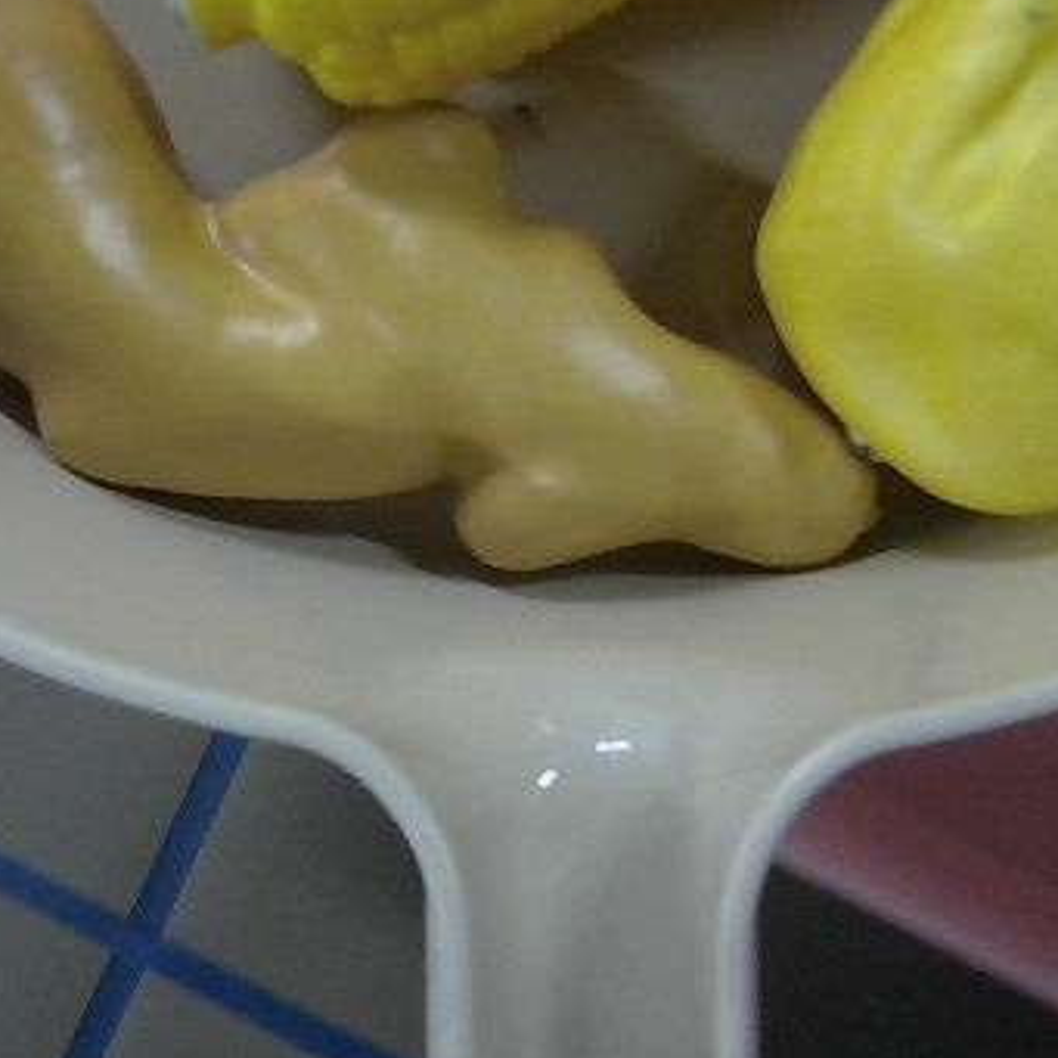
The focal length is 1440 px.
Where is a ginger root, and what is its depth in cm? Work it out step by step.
Pixel: (352, 330)
Endpoints: (267, 498), (409, 111)
Size in the image = √((409 − 267)² + (498 − 111)²) = 412 px
Real size ≈ 4.5 cm
Depth = focal length × real size / size in the image = 1440 × 4.5 / 412 = 15.7 cm
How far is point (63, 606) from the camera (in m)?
0.142
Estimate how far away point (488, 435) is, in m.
0.155
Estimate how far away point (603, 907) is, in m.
0.129
